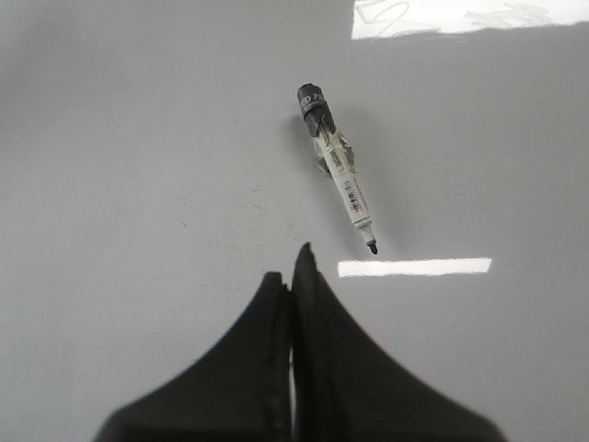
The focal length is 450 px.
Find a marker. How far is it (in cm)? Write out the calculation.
Position in the image: (334, 154)
Endpoints: (307, 84), (368, 246)
Size in the image = √((368 − 307)² + (246 − 84)²) = 173 px
Physical size ≈ 12.9 cm
Depth = focal length × physical size / size in the image = 450 × 12.9 / 173 = 33.6 cm
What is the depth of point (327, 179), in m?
0.35
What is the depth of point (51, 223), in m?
0.35
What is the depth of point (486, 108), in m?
0.36
